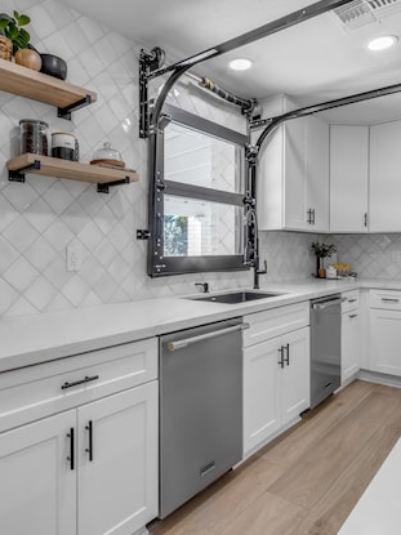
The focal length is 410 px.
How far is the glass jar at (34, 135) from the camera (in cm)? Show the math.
Opposite edges: (34, 119), (34, 154)
True size ≈ 15.3 cm
Size in the image = 154 − 119 = 35 px
Distance from the camera = focal length × true size / size in the image = 410 × 15.3 / 35 = 179.2 cm
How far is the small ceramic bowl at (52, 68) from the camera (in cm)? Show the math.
Opposite edges: (40, 53), (65, 80)
True size ≈ 16.1 cm
Size in the image = √((65 − 40)² + (80 − 53)²) = 37 px
Distance from the camera = focal length × true size / size in the image = 410 × 16.1 / 37 = 178.4 cm
